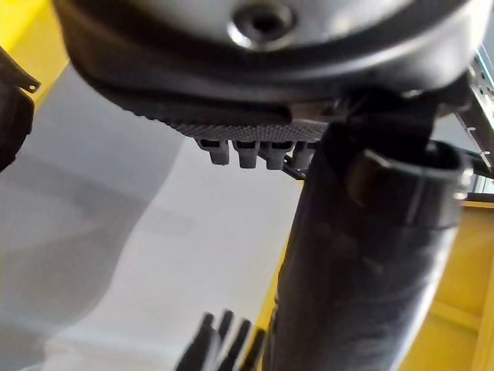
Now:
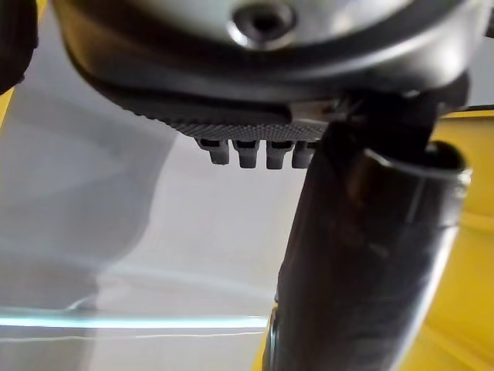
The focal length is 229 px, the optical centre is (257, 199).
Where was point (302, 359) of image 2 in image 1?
on the gripper
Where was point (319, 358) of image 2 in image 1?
on the gripper
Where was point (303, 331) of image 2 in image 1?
on the gripper
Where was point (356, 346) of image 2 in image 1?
on the gripper
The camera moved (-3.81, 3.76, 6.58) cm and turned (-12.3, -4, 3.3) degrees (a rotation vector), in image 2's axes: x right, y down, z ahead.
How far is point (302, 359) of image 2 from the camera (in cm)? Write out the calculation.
In image 1: it moves with the camera, so can't triangulate
Depth ≈ 6.6 cm
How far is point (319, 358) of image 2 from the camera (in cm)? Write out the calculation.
In image 1: it moves with the camera, so can't triangulate
Depth ≈ 6.2 cm
